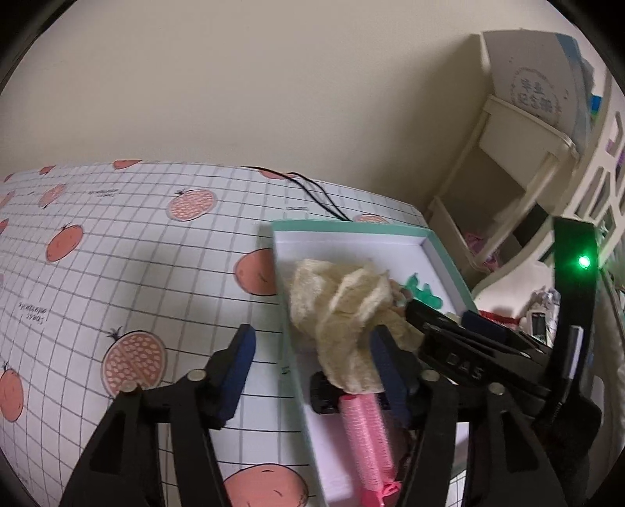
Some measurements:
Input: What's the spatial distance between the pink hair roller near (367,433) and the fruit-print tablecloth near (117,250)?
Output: About 11.7 inches
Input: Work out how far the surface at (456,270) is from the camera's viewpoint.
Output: About 10.8 inches
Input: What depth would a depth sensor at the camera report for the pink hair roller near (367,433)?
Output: About 5.0 inches
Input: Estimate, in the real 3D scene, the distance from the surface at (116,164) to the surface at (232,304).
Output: About 14.5 inches
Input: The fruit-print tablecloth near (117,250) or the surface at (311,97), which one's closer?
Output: The fruit-print tablecloth near (117,250)
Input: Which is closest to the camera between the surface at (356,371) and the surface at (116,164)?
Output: The surface at (356,371)
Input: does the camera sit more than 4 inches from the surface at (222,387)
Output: Nope
